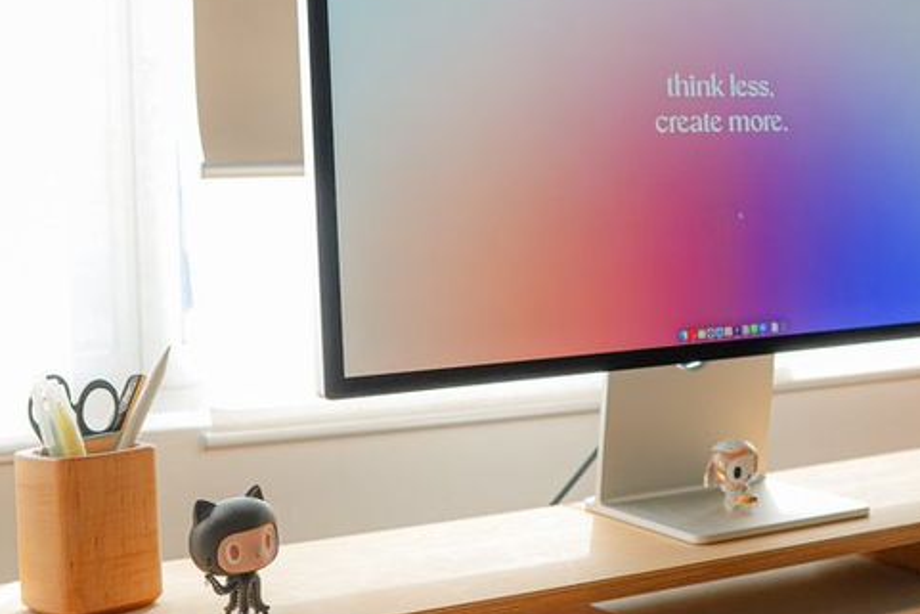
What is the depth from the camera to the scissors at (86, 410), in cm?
94.4
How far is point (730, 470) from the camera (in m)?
1.11
